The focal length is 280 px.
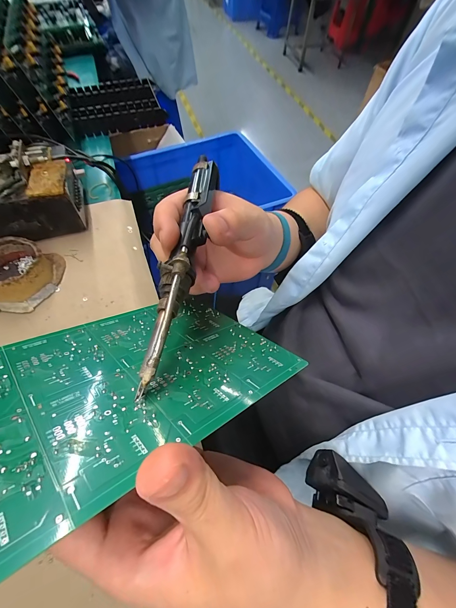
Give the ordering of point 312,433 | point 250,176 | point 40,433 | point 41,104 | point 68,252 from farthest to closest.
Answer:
1. point 250,176
2. point 41,104
3. point 68,252
4. point 312,433
5. point 40,433

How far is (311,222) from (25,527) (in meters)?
0.40

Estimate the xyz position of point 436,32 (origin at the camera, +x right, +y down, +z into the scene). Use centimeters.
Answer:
(15.8, -20.5, 22.4)

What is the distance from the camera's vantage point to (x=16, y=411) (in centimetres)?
12.9

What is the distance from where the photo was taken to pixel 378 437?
213 millimetres

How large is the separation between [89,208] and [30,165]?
8.7 cm

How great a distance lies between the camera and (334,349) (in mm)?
282

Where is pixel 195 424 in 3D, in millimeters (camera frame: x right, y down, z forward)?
(-16, 60, 132)

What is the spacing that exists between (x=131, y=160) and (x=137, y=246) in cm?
65.6

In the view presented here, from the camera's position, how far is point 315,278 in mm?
296

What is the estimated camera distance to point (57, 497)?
9.7cm

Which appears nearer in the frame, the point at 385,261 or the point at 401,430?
the point at 401,430

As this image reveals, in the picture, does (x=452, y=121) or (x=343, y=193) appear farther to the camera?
(x=343, y=193)

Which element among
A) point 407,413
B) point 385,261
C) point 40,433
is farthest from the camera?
point 385,261

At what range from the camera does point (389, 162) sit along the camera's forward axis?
0.24 meters

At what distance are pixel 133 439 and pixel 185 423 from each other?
0.03 meters

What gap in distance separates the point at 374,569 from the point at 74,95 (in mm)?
826

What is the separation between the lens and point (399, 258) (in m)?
0.23

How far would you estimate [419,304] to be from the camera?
20.9 centimetres

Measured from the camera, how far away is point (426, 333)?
199mm

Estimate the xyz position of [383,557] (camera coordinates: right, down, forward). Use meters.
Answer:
(0.094, 0.154, 0.162)

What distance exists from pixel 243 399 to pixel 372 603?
131mm
